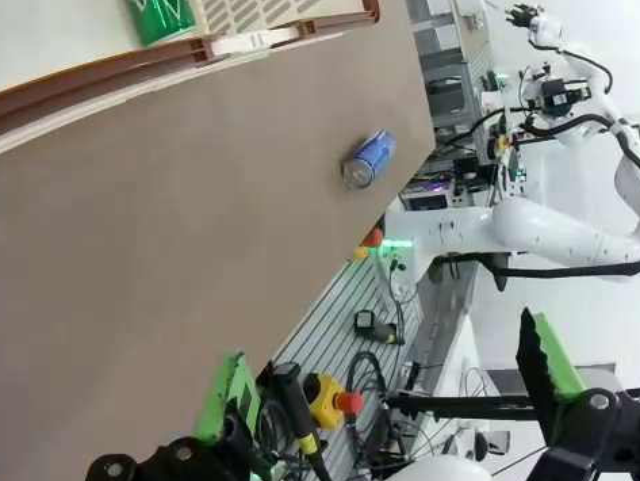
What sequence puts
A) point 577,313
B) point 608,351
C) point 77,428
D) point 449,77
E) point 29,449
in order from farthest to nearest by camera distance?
1. point 577,313
2. point 608,351
3. point 449,77
4. point 77,428
5. point 29,449

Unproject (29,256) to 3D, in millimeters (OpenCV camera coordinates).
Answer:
(-215, 14, 319)

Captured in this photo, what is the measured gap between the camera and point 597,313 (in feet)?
12.229

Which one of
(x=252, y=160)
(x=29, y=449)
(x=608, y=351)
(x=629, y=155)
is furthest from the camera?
(x=608, y=351)

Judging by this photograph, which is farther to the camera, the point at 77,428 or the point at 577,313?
the point at 577,313

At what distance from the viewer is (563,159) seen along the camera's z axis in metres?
2.814

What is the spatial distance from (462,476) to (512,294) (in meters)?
4.421

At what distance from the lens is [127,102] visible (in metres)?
0.406

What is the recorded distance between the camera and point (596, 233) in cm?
94.2

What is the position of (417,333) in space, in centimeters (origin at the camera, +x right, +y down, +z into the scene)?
(28.1, 27.3, 139.4)

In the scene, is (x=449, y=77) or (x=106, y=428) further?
(x=449, y=77)

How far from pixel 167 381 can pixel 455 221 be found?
0.824m

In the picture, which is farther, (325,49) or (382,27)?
(382,27)

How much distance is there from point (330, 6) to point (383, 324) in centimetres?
81.7

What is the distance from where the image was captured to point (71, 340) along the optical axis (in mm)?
347

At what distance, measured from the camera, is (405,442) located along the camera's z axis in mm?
1084

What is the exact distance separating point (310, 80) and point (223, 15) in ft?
0.791

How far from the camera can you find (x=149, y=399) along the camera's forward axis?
0.413 m

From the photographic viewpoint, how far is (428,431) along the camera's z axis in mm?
1162

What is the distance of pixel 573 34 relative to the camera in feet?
11.819

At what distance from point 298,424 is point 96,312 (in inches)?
19.62

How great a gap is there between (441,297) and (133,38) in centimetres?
400.1

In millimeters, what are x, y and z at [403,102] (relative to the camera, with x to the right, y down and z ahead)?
(179, -298, 1021)
